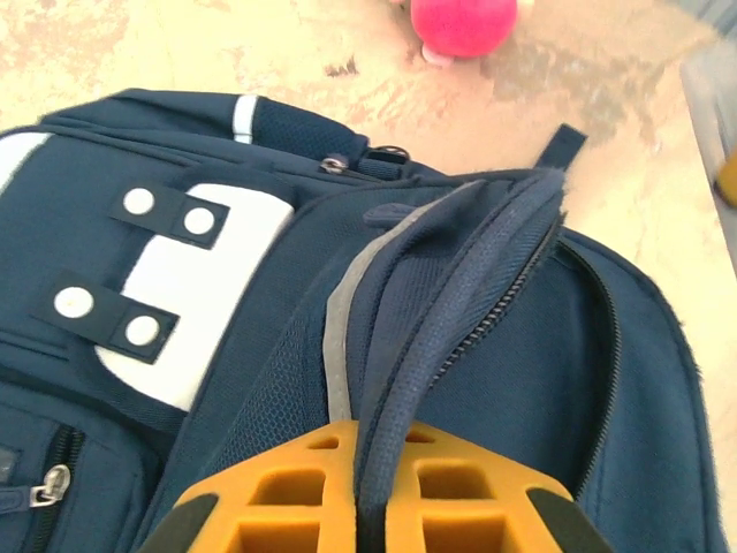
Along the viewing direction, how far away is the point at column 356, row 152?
Approximately 26.5 centimeters
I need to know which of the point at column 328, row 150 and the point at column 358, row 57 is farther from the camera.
The point at column 358, row 57
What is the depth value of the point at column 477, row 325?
Approximately 8.1 centimeters
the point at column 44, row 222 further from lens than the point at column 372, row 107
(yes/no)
No
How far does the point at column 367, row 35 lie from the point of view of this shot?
Approximately 40.1 centimeters
